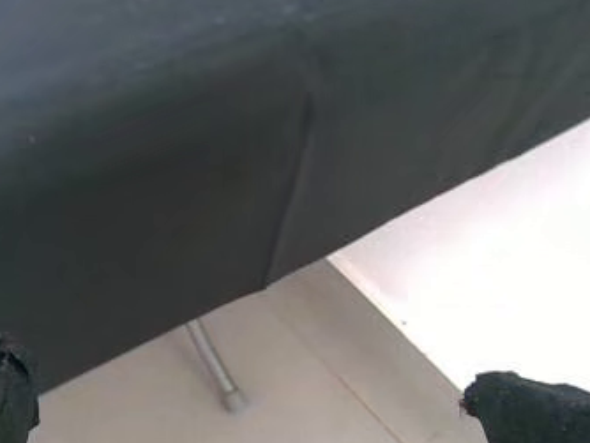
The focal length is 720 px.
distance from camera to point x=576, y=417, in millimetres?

83 mm

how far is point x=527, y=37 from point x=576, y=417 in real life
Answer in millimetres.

277 mm

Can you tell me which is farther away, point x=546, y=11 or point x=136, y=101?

point x=546, y=11

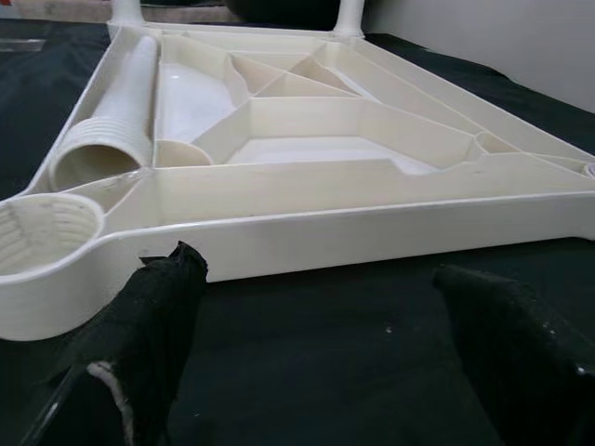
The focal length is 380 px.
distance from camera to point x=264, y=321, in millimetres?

174 mm

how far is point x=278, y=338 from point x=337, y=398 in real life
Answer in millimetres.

36 mm

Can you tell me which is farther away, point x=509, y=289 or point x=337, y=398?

point x=337, y=398

